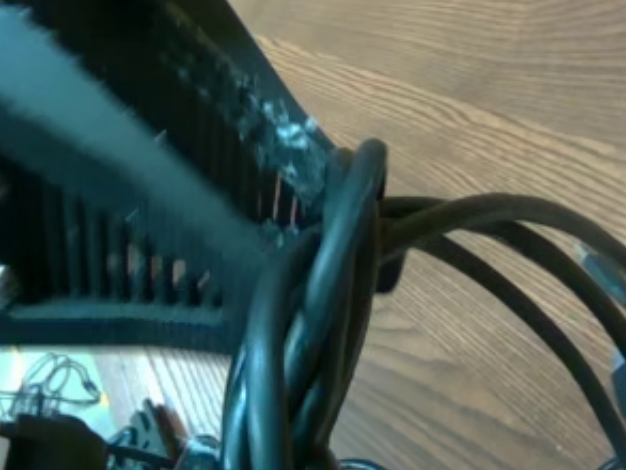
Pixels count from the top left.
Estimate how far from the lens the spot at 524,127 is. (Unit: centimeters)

49.4 cm, roughly.

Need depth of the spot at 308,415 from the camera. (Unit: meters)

Approximately 0.086 m.

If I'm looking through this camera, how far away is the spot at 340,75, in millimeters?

Roughly 706 mm from the viewpoint.

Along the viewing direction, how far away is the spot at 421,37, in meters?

It's about 0.639 m away.

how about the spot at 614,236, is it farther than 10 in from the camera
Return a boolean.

True

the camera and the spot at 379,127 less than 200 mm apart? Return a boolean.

False

